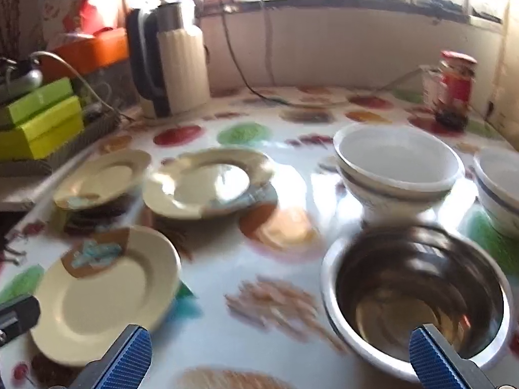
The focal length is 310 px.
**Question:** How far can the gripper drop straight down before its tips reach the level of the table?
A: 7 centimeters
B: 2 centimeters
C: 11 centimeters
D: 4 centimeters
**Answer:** A

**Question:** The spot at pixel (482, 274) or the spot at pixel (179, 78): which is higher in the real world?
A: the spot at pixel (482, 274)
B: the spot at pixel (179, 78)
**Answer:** B

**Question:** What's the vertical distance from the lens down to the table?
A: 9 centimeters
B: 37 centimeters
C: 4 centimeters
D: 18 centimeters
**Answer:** D

